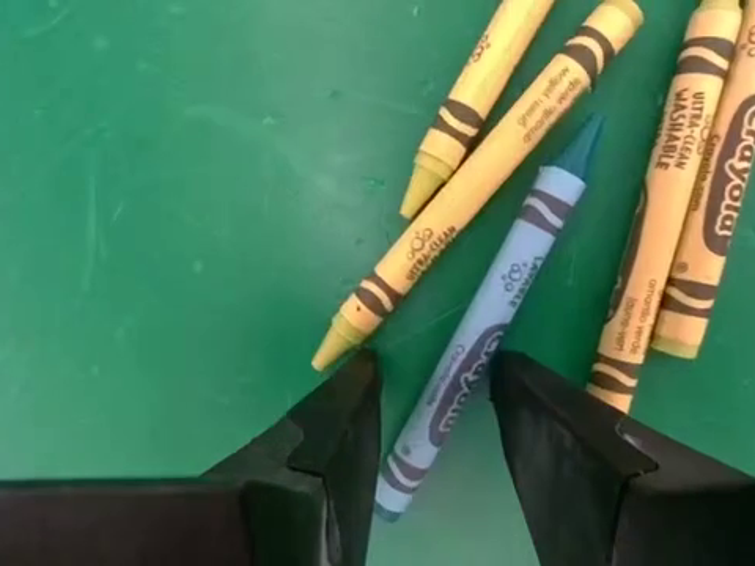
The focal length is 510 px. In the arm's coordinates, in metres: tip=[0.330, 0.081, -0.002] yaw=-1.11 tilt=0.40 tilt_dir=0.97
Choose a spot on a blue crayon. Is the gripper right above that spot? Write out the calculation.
Blue crayon: pixel (489, 340)
Going straight down, the gripper lands at: (438, 376)
Gap right in the picture ≈ 0.011 m
Gap up in the picture ≈ 0.009 m
Picture right, in the arm's axes = (cos(yaw), sin(yaw)) = (cos(-1.11), sin(-1.11)) = (0.445, -0.896)
Picture up, in the arm's axes = (-sin(yaw), cos(yaw)) = (0.896, 0.445)
Move = gap right × picture right + gap up × picture up = 0.011 × (0.445, -0.896) + 0.009 × (0.896, 0.445) = (0.013, -0.006) m
New position = tip + move = (0.330, 0.081) + (0.013, -0.006) = (0.343, 0.075) m
Length of the move = √(0.013² + (-0.006)²) = 0.014 m
Lined up (within 0.02 m)? 0.014 < 0.02, so yes
